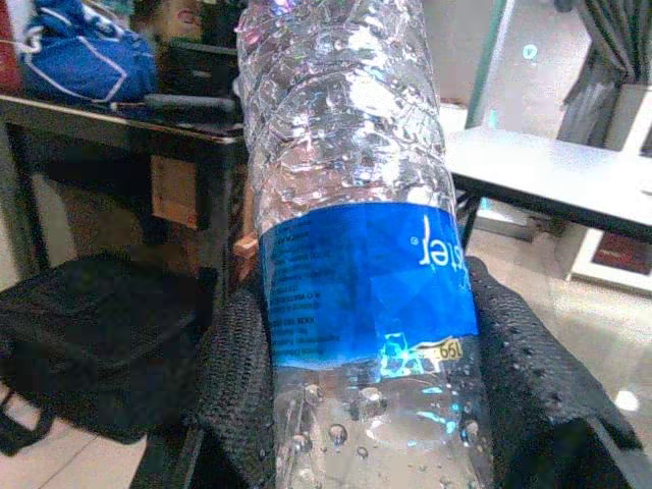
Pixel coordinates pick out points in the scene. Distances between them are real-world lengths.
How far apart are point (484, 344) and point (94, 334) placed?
99.2 centimetres

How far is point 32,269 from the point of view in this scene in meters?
1.139

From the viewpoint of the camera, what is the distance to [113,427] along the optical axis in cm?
86.9

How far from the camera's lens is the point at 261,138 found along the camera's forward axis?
0.298 feet

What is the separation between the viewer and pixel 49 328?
89.5cm

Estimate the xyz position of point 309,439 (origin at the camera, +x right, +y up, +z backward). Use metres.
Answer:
(-0.004, -0.032, -0.068)

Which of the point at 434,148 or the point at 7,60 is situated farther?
the point at 7,60

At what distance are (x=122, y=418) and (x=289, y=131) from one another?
37.97 inches

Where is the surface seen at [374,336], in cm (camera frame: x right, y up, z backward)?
(0.7, -1.5, -6.7)

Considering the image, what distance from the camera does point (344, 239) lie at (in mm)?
70

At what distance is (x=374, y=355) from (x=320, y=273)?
16 millimetres

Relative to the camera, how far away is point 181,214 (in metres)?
0.962

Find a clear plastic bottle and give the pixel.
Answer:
(351, 204)

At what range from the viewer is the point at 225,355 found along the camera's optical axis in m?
0.067

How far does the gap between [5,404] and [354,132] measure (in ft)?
3.932

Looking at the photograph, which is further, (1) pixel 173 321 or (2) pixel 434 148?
(1) pixel 173 321

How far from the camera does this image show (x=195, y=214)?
0.942 metres

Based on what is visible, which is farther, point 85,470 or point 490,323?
point 85,470
